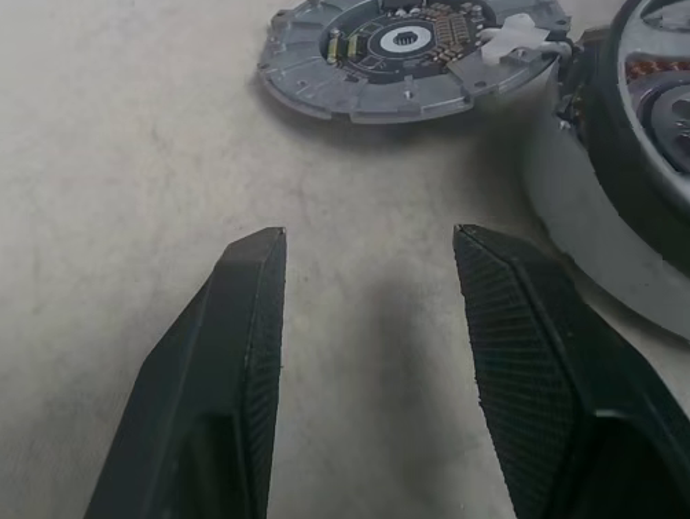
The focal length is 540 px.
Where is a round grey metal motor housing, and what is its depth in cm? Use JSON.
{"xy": [382, 48], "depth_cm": 15.0}
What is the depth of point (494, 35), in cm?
13.5
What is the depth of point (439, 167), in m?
0.137
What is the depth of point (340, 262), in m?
0.117
